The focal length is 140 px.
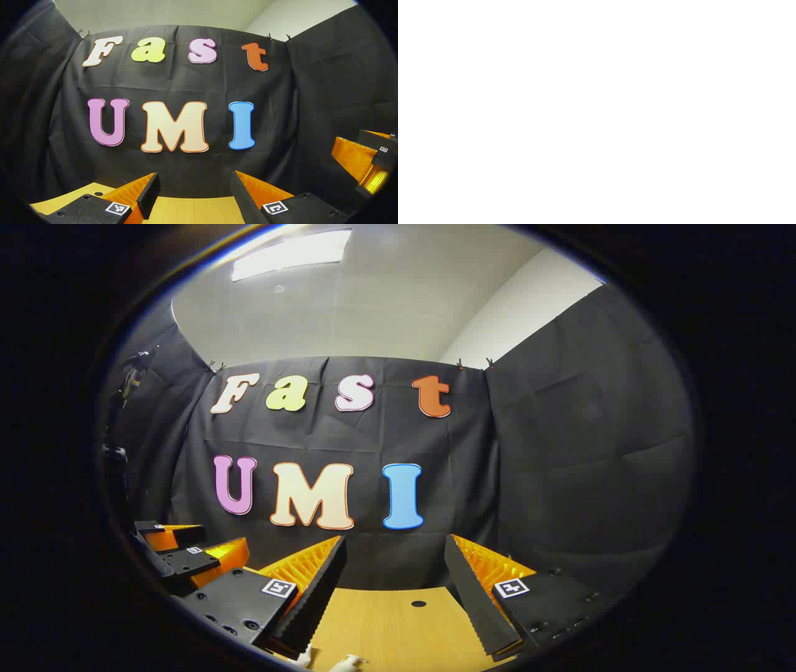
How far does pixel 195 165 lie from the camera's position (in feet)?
2.26

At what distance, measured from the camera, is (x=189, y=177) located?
0.68m

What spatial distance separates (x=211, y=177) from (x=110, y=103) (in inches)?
28.52

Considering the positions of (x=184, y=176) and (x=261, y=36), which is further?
(x=261, y=36)

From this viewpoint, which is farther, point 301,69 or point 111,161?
point 301,69

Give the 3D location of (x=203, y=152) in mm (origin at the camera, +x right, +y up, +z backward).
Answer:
(23, -236, -700)

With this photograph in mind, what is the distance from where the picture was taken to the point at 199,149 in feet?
2.28

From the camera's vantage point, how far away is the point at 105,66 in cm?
70.8

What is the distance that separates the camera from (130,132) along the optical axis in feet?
2.21

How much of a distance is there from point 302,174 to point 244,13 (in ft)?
7.85

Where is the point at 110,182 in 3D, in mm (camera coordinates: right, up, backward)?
(-546, -497, -641)

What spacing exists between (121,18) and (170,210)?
2456 mm

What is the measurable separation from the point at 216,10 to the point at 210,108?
1854 mm

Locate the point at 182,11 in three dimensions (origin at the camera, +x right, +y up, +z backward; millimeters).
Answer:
(-222, 1610, -1505)

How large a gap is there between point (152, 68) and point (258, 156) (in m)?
0.85

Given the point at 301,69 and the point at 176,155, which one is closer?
the point at 176,155

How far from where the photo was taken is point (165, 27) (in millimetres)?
832

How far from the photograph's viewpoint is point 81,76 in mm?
672

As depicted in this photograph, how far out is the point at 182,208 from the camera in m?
0.52

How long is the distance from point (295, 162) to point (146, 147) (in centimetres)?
92.8

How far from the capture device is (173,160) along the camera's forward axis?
679 mm
